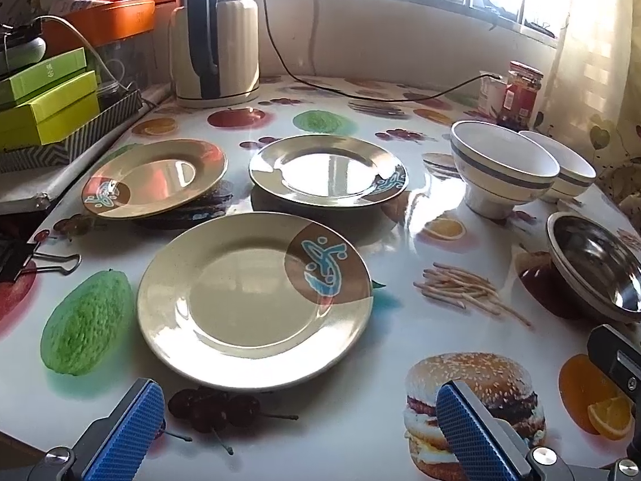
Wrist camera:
Question: Which is the shorter object by length in real life, the large plate at pixel (250, 300) or the printed green fruit at pixel (91, 318)?
Answer: printed green fruit

Question: When the electric kettle at pixel (229, 48) is moved to the printed green fruit at pixel (91, 318), does it go right or left in the photo?
Answer: left

Question: On screen, must the printed green fruit at pixel (91, 318) move down or up to reach the electric kettle at pixel (229, 48)?
Answer: up

